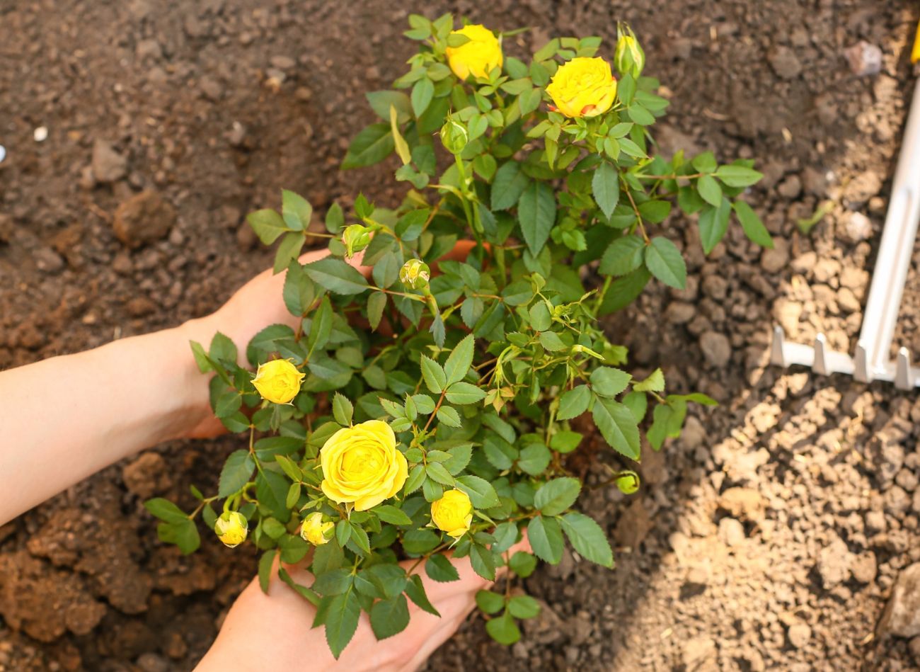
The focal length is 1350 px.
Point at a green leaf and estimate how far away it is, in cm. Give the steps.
Pixel: (536, 214)
Endpoints: (533, 254), (538, 183)
Size in the image = sqrt((538 - 533)**2 + (254 - 183)**2) = 71 px
True size ~ 4.3 cm
Distance = focal length * true size / size in the image = 1350 * 4.3 / 71 = 81.8 cm
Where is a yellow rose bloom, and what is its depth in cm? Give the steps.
Pixel: (362, 465)
Endpoints: (332, 500), (392, 429)
Size in the image = sqrt((392 - 332)**2 + (500 - 429)**2) = 93 px
True size ~ 4.5 cm
Distance = focal length * true size / size in the image = 1350 * 4.5 / 93 = 65.3 cm
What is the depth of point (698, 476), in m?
0.984
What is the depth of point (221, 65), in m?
1.062
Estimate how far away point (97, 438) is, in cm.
86.0
